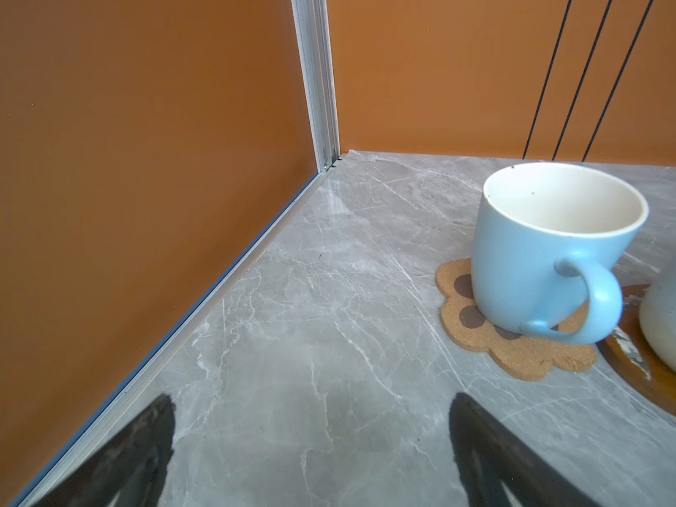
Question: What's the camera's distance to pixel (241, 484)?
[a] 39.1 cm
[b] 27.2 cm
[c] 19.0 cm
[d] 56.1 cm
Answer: [c]

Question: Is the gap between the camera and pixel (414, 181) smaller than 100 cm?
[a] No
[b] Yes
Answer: [b]

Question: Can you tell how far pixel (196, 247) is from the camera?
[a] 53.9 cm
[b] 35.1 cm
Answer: [b]

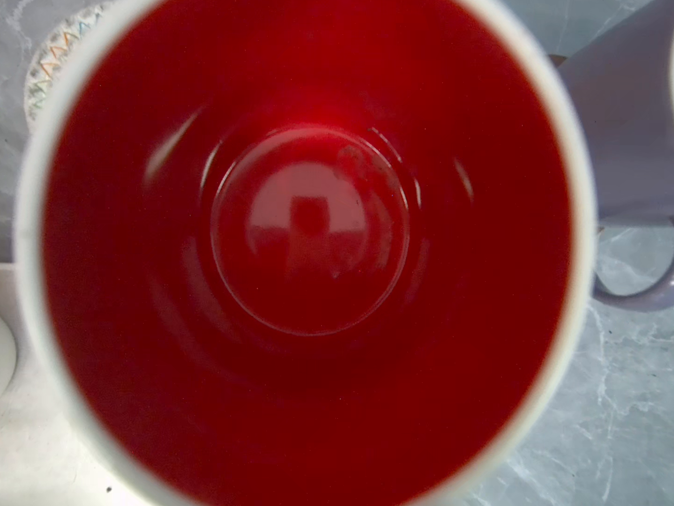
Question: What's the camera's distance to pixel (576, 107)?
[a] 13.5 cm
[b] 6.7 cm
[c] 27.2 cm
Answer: [a]

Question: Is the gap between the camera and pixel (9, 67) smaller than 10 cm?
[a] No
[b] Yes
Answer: [a]

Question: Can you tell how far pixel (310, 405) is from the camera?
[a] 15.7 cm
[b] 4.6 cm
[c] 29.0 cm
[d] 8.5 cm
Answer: [d]

